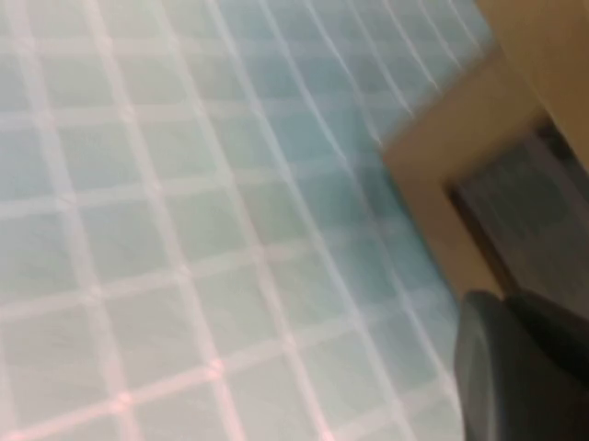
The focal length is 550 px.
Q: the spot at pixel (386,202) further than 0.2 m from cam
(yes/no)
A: yes
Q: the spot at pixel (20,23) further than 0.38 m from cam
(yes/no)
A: no
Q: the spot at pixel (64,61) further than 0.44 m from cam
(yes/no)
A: no
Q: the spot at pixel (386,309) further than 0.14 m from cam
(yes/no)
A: yes
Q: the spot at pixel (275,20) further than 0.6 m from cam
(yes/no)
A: no
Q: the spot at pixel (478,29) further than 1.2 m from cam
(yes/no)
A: no
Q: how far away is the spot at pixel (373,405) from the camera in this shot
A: 0.259 m
